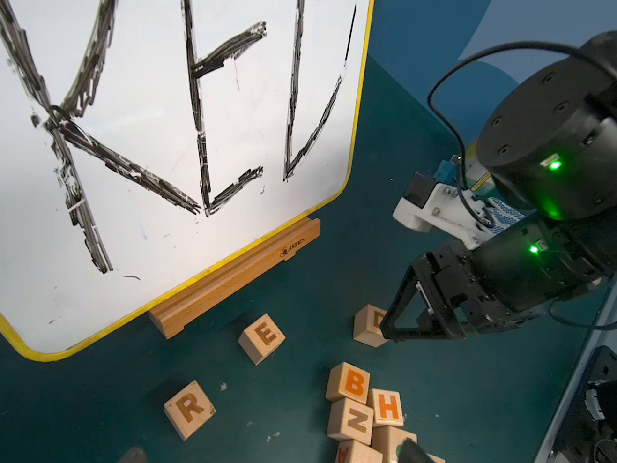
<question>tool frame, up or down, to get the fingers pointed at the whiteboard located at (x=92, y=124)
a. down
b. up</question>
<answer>b.</answer>
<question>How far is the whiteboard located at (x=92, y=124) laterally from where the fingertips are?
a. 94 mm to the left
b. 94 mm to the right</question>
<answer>a.</answer>
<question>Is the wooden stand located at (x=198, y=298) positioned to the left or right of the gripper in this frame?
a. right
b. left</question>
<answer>b.</answer>
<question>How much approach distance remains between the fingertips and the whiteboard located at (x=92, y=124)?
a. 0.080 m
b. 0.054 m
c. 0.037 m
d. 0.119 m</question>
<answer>d.</answer>
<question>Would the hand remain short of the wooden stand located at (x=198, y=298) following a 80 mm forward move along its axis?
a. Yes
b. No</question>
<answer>a.</answer>
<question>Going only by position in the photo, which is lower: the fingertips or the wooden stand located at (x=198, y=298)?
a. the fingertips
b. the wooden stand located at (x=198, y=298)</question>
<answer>a.</answer>
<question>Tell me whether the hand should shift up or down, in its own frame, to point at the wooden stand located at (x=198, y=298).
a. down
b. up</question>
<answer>a.</answer>
